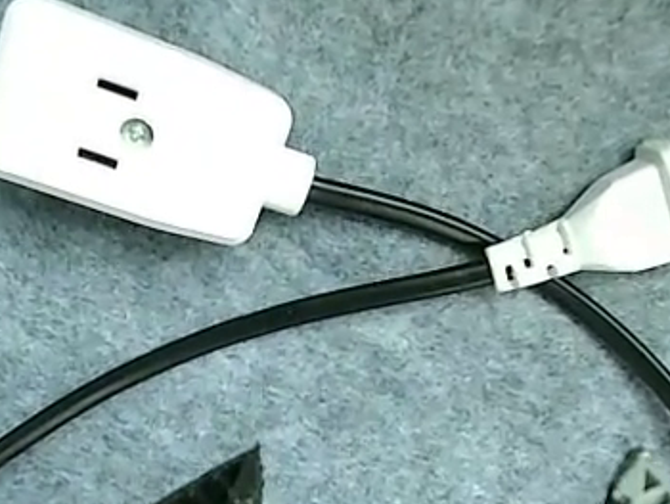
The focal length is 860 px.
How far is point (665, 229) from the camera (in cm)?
16.0
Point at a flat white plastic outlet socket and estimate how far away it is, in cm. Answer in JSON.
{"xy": [133, 123], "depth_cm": 14.2}
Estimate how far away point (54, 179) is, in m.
0.142
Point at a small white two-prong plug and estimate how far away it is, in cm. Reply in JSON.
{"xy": [630, 221], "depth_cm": 15.9}
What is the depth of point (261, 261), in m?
0.173
